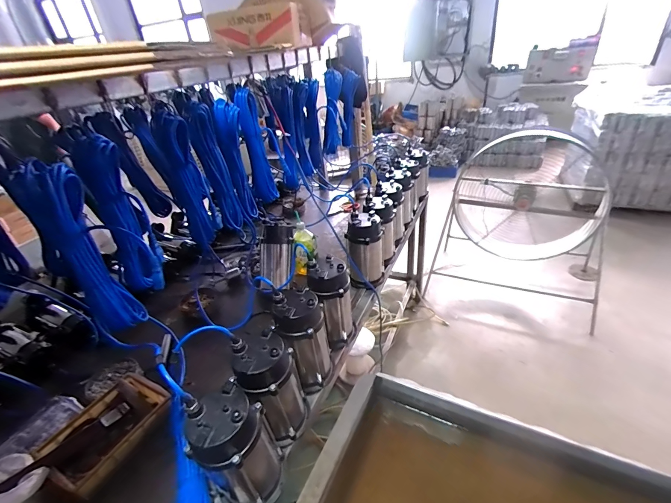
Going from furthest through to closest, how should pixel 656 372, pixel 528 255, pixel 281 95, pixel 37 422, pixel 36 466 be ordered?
pixel 528 255, pixel 656 372, pixel 281 95, pixel 37 422, pixel 36 466

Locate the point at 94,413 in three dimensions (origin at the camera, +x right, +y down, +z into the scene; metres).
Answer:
(-0.598, 0.404, 0.814)

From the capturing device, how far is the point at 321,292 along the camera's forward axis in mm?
867

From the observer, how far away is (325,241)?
154.6 cm

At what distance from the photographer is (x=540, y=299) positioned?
214.0 cm

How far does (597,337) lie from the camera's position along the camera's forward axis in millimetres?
1808

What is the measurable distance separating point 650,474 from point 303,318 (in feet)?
2.584

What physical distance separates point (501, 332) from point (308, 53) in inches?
70.92

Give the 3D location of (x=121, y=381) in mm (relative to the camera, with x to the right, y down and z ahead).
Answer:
(-575, 348, 878)

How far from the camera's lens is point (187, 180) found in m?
0.839

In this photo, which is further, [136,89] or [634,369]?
[634,369]

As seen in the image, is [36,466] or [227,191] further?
[227,191]

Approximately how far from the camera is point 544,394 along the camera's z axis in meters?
1.652

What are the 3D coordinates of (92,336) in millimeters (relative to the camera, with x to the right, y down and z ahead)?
(-767, 269, 1035)

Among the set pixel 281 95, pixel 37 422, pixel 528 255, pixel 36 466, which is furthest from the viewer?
pixel 528 255

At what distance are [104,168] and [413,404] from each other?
2.961 feet

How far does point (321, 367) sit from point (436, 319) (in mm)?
1327

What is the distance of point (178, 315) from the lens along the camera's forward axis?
1162mm

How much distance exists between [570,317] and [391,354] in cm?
110.2

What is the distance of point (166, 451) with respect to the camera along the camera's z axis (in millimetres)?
752

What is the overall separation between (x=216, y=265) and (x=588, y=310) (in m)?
2.141

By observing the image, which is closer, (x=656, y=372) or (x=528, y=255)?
(x=656, y=372)

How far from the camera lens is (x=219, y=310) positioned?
1.174 metres
